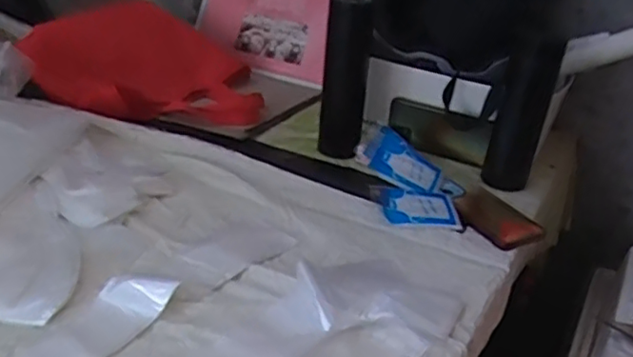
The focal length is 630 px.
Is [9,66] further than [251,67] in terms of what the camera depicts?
No

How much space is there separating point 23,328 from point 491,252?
1.575ft

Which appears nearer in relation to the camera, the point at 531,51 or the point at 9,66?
the point at 531,51

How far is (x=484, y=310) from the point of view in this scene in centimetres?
63.5

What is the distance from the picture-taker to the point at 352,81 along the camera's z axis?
846 mm

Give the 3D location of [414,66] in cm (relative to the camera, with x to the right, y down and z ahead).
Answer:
(13.6, -15.6, 86.8)

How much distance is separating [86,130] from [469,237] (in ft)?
1.715

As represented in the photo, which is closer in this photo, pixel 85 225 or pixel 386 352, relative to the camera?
pixel 386 352

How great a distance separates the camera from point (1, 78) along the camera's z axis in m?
0.853

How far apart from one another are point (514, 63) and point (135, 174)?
19.18 inches

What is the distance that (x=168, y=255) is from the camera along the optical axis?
0.659m

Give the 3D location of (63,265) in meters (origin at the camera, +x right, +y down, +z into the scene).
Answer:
(-0.250, 0.086, 0.625)

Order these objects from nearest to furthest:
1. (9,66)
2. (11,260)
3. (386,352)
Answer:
1. (386,352)
2. (11,260)
3. (9,66)

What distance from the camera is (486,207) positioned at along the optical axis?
0.783 m

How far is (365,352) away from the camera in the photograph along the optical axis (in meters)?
0.558

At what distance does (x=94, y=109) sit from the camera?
2.939 ft

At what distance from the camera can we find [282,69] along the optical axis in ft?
3.590

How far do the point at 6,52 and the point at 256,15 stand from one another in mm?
426

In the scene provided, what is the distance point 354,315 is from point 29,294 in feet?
0.987

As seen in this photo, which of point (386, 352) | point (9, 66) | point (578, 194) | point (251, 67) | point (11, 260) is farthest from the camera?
point (251, 67)

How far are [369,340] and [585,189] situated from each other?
1.863 ft

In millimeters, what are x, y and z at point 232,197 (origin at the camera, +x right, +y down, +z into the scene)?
(-101, 23, 762)

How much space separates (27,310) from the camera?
1.863ft
